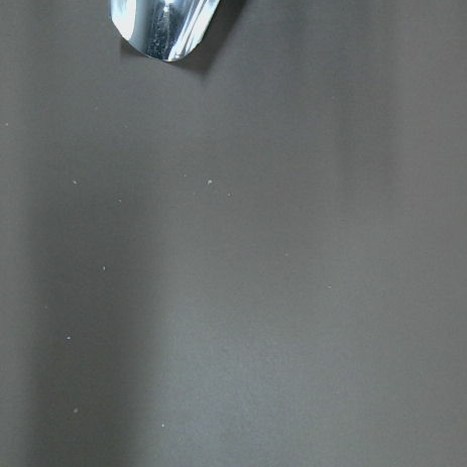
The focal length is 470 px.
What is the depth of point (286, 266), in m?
0.355
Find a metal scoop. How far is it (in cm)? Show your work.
Location: (166, 17)
Edges: (112, 22), (210, 22)
Span in pixels = 210 − 112 = 98 px
True span ≈ 7.2 cm
Distance from the camera = focal length × true span ÷ span in pixels = 470 × 7.2 ÷ 98 = 34.5 cm
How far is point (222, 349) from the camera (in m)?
0.356
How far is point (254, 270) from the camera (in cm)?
35.5
